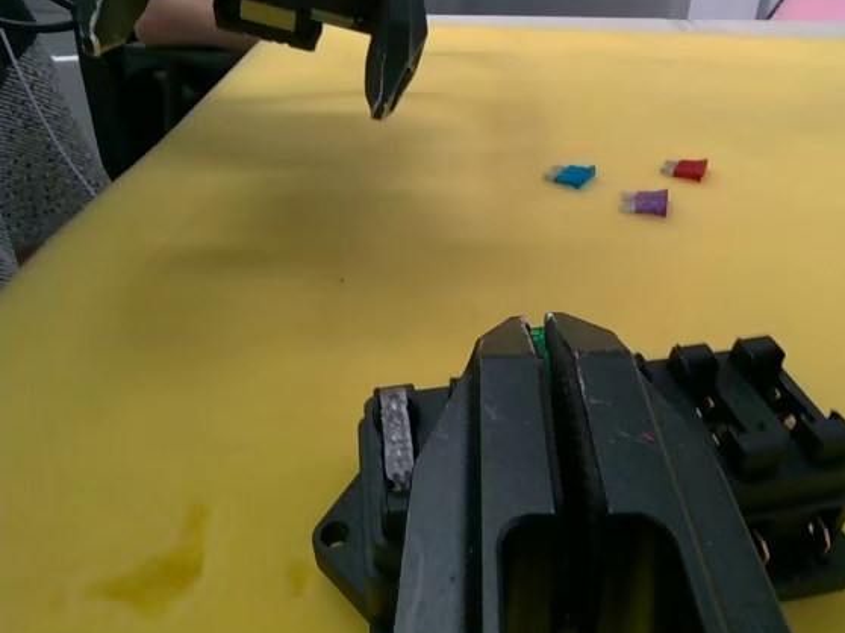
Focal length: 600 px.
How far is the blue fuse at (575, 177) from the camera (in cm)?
25.3
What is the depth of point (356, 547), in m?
0.107
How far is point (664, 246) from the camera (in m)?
0.213
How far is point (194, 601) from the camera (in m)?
0.108
